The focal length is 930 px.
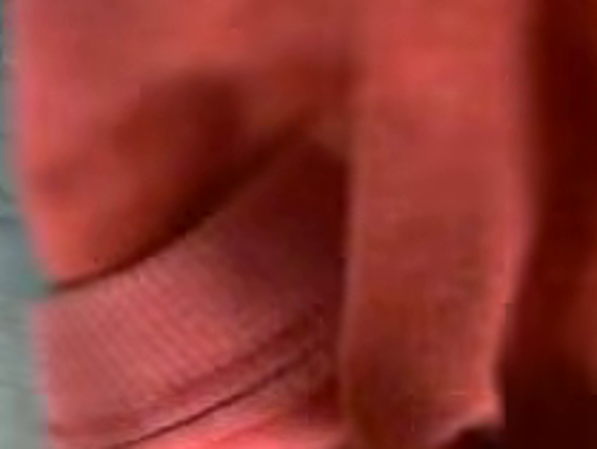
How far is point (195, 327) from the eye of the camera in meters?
0.11

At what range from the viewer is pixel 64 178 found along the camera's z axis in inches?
4.10

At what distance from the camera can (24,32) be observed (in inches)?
3.88

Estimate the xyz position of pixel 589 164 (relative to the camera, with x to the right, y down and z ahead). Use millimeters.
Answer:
(31, -6, 98)

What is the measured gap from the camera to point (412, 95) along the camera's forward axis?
0.315ft

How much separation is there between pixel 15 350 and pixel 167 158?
0.122 ft

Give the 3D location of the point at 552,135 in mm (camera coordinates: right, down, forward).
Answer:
(27, -9, 97)

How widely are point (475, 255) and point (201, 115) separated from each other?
33 mm

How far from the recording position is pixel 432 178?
99mm

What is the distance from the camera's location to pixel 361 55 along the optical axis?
96mm

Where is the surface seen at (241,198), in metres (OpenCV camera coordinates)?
(-0.006, -0.003, 0.105)

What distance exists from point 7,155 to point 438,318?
53 millimetres

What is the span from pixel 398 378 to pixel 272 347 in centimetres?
1.5

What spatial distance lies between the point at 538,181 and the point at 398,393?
0.03 meters

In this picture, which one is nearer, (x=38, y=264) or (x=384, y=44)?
(x=384, y=44)

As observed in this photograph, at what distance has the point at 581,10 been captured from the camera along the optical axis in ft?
0.30

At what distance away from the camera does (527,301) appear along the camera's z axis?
0.341ft

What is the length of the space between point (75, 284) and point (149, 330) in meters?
0.01

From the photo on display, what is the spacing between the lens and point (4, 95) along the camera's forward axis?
0.346 feet
